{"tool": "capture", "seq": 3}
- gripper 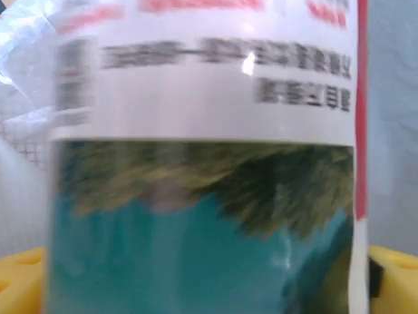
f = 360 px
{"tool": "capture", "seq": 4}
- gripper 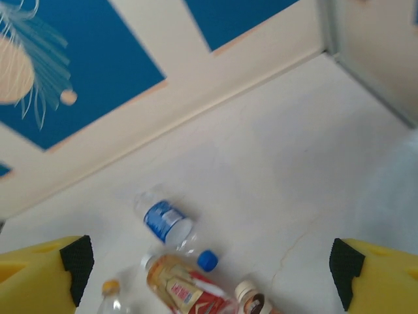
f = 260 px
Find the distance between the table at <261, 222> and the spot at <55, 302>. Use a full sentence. A straight line from the table at <261, 222> to the spot at <55, 302> would be 397 millimetres long.
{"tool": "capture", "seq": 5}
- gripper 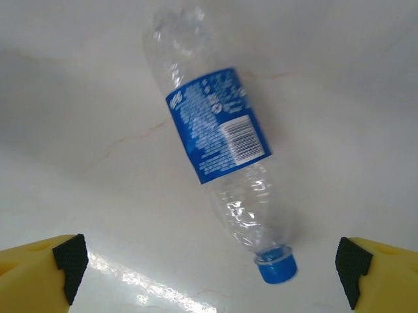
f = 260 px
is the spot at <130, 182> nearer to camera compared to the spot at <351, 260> no
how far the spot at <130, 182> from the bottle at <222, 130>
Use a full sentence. The distance from the spot at <130, 182> to the bottle at <222, 130> is 117 millimetres.
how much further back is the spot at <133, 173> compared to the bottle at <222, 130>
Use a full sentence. From the viewpoint, the spot at <133, 173> is farther than the bottle at <222, 130> by approximately 64 millimetres.
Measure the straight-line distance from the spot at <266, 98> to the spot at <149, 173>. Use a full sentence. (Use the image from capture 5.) Measured point to point, the spot at <266, 98> and the spot at <149, 173> are 133 millimetres apart.
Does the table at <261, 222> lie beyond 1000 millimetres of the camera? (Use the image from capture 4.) no
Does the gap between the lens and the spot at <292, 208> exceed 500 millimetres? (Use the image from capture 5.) no
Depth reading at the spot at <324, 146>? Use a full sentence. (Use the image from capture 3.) The distance between the lens and the spot at <324, 146> is 64 millimetres.
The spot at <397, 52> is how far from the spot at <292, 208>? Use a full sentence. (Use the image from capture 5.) The distance separating the spot at <292, 208> and the spot at <397, 52> is roughly 169 millimetres.
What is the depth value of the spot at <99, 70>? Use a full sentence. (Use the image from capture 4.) Looking through the camera, the spot at <99, 70> is about 588 millimetres away.
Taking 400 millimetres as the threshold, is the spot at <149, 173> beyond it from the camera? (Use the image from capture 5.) no
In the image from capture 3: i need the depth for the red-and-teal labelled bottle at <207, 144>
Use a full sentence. Looking through the camera, the red-and-teal labelled bottle at <207, 144> is about 57 millimetres away.
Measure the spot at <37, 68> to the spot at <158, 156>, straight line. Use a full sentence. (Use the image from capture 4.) The segment joining the spot at <37, 68> and the spot at <158, 156> has a length of 333 millimetres.
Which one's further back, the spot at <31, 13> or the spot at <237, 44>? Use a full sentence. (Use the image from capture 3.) Out of the spot at <31, 13> and the spot at <237, 44>, the one further from the camera is the spot at <31, 13>.
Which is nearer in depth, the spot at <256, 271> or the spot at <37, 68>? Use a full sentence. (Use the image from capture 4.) Out of the spot at <256, 271> and the spot at <37, 68>, closest to the camera is the spot at <256, 271>.
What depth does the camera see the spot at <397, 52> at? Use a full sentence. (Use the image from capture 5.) The depth of the spot at <397, 52> is 227 millimetres.
